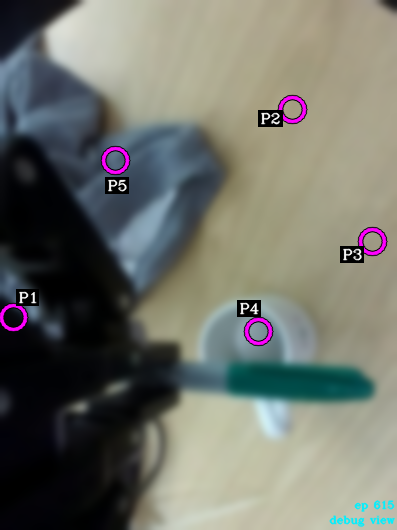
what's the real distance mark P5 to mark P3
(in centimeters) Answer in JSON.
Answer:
{"result_cm": 33.0}
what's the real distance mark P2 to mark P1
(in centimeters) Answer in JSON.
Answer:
{"result_cm": 45.4}
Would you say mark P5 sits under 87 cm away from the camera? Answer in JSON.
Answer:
{"result": true}
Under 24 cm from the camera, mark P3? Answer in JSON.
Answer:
{"result": false}
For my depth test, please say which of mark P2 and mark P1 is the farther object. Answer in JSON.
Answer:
{"result": "mark P2"}
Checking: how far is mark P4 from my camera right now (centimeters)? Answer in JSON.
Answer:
{"result_cm": 45.6}
